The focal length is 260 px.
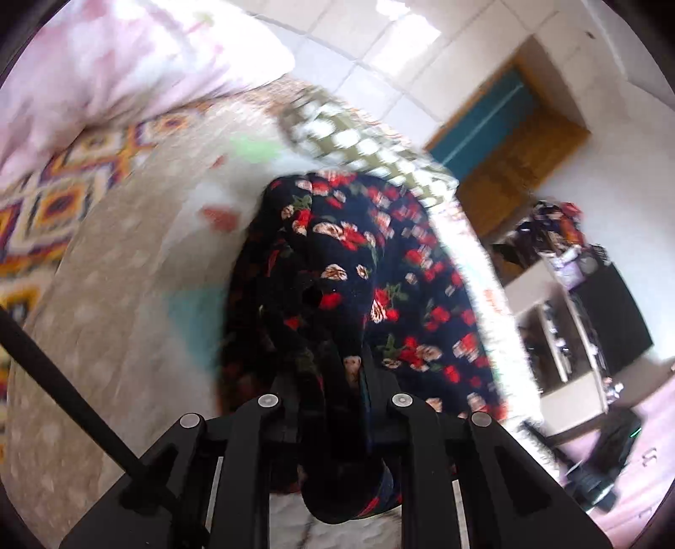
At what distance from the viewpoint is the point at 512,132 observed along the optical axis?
2.237 meters

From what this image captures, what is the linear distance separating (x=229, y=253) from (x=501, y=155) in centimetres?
342.4

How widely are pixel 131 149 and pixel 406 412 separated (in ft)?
1.330

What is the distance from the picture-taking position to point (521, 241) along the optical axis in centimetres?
206.7

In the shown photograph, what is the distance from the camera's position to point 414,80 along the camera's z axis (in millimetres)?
1499

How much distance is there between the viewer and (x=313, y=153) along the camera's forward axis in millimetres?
437

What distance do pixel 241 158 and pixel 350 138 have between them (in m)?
0.203

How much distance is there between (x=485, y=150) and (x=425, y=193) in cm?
284.6

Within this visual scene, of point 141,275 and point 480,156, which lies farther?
point 480,156

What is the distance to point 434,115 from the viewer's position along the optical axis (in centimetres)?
173.3

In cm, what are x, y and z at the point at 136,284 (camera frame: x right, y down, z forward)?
(-16.0, 0.2, 16.1)

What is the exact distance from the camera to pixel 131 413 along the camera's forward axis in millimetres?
113

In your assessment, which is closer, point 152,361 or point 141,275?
point 152,361

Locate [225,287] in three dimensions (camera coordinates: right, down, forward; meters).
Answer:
(-0.098, 0.005, 0.214)

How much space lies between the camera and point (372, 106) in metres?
1.712

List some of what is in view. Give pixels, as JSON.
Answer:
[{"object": "dark floral garment", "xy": [380, 262]}]

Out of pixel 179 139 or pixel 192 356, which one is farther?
pixel 179 139

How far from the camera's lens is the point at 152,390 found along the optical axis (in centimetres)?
13.2
